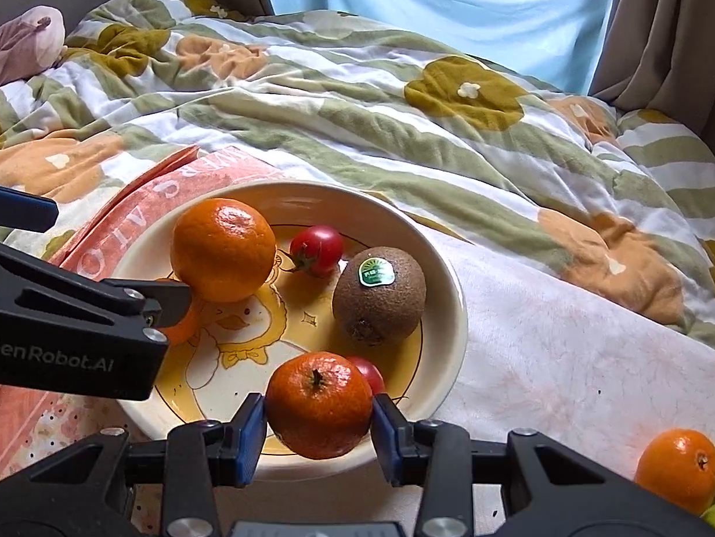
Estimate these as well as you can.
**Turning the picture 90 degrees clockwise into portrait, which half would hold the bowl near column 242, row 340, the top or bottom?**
top

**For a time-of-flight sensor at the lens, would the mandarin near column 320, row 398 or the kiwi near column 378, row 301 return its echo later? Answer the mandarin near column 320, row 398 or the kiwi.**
the kiwi

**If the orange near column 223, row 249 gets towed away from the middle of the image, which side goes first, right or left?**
left

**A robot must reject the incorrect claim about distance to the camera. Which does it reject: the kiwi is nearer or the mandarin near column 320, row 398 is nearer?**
the kiwi is nearer

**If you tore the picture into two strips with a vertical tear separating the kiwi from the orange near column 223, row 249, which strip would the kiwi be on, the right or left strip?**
right

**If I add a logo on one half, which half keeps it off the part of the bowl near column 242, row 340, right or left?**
right

